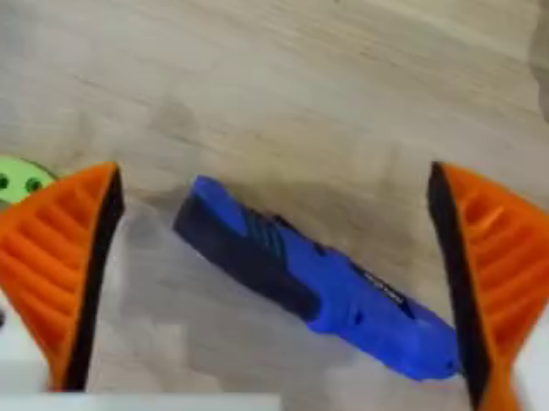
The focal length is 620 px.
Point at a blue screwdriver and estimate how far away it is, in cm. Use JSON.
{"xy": [316, 289], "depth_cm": 36.3}
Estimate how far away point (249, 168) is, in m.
0.414
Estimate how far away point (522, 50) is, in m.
0.462
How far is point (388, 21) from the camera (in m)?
0.446
